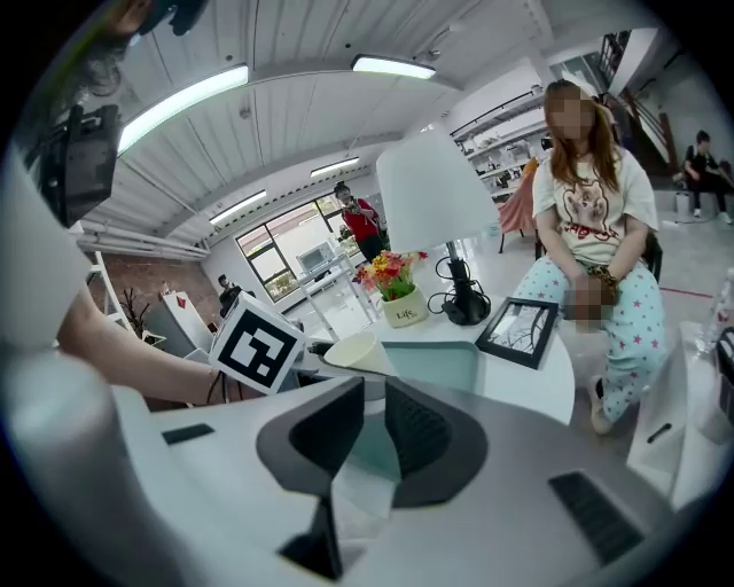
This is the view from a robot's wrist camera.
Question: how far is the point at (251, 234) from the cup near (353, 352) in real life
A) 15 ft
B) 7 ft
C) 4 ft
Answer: A) 15 ft

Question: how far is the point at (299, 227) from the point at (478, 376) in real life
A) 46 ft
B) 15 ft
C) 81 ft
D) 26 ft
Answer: B) 15 ft

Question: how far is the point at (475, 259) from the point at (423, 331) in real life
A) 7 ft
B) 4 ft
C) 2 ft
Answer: A) 7 ft

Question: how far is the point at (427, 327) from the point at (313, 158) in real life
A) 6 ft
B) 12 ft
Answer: B) 12 ft

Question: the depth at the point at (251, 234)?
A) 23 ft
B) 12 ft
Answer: B) 12 ft

